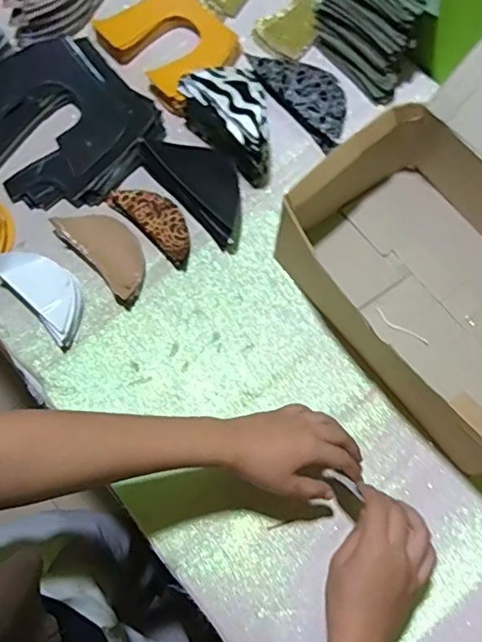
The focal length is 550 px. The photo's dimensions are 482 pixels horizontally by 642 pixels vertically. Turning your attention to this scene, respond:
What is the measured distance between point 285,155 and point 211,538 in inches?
17.22

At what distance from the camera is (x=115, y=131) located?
64.2 cm

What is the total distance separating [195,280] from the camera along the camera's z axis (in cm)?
61.5

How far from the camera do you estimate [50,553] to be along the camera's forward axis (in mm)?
531

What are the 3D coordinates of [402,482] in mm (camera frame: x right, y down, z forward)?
(162, 162, 540)

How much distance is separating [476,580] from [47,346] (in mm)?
487

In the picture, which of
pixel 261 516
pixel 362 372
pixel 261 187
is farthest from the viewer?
pixel 261 187

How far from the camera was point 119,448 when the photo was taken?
397mm

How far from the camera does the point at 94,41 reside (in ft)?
2.28

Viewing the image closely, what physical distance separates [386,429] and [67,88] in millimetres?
534

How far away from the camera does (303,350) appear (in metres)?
0.59

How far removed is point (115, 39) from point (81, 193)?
0.21 meters

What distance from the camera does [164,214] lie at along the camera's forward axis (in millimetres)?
620

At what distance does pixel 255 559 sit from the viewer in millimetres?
514

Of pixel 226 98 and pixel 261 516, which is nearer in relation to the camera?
pixel 261 516

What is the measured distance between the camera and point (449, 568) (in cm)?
50.9

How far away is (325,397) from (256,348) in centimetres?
8.9

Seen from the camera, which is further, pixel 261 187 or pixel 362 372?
pixel 261 187

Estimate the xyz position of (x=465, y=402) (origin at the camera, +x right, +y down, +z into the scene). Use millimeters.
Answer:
(189, 69, 462)

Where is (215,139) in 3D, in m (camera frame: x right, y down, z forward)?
(-0.030, -0.209, 0.661)

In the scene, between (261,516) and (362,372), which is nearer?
(261,516)

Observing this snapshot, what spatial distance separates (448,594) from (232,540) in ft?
0.68

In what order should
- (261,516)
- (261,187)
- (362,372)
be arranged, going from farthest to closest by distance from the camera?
1. (261,187)
2. (362,372)
3. (261,516)
